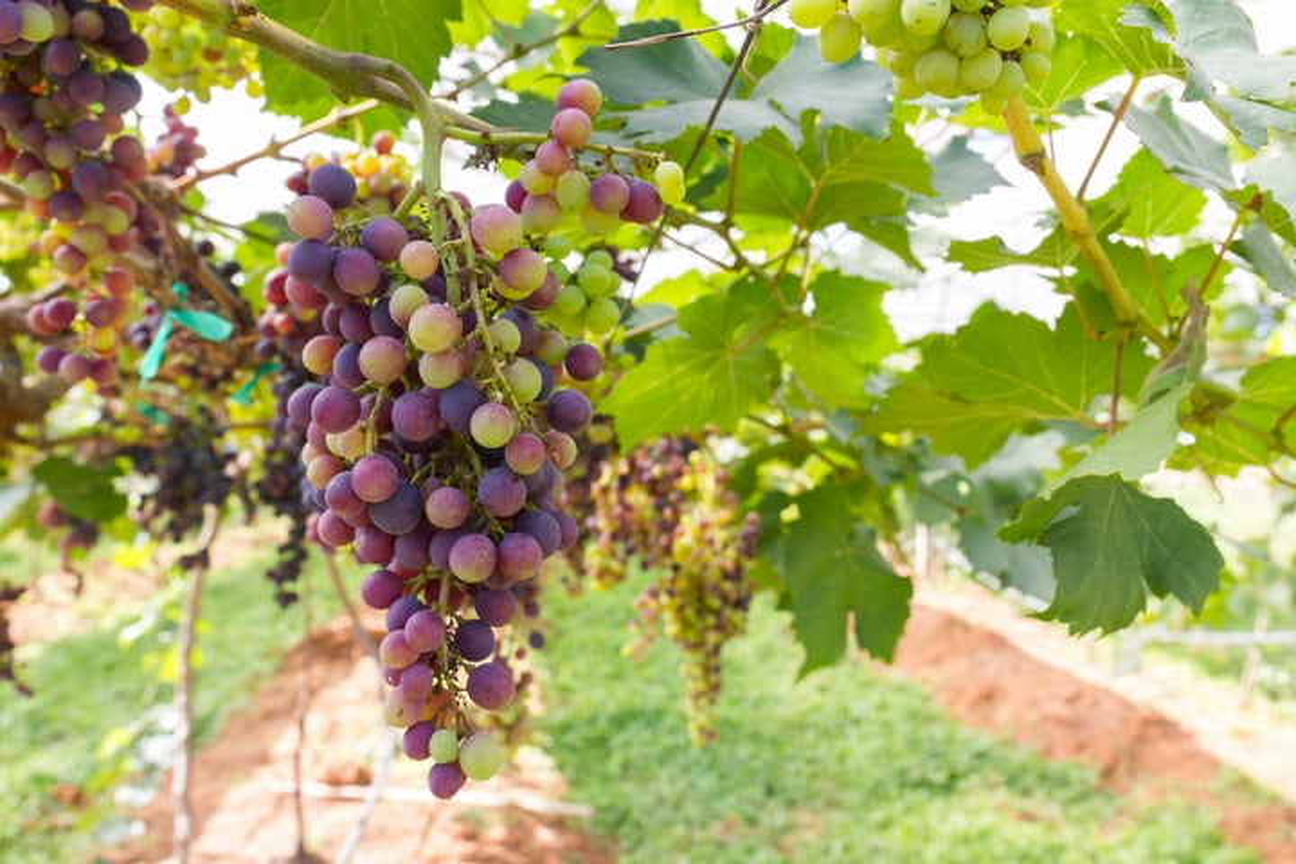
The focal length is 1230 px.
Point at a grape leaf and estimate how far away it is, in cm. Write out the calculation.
Pixel: (740, 107)
Endpoints: (589, 74), (888, 99)
Size in the image = √((888 - 589)² + (99 - 74)²) = 300 px
Physical size ≈ 13.3 cm
Depth = focal length · physical size / size in the image = 1230 · 13.3 / 300 = 54.5 cm
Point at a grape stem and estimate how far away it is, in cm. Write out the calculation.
Pixel: (1077, 222)
Endpoints: (1007, 107), (1163, 350)
Size in the image = √((1163 - 1007)² + (350 - 107)²) = 289 px
Physical size ≈ 12.6 cm
Depth = focal length · physical size / size in the image = 1230 · 12.6 / 289 = 53.6 cm
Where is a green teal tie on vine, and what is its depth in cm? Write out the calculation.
Pixel: (189, 321)
Endpoints: (141, 362), (213, 312)
Size in the image = √((213 - 141)² + (362 - 312)²) = 88 px
Physical size ≈ 4.9 cm
Depth = focal length · physical size / size in the image = 1230 · 4.9 / 88 = 68.5 cm
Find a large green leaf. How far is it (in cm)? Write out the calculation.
Pixel: (1003, 382)
Endpoints: (866, 422), (1143, 357)
Size in the image = √((1143 - 866)² + (422 - 357)²) = 285 px
Physical size ≈ 14.6 cm
Depth = focal length · physical size / size in the image = 1230 · 14.6 / 285 = 63.0 cm
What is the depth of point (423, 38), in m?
0.536
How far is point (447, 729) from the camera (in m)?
0.388
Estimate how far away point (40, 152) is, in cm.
57.1
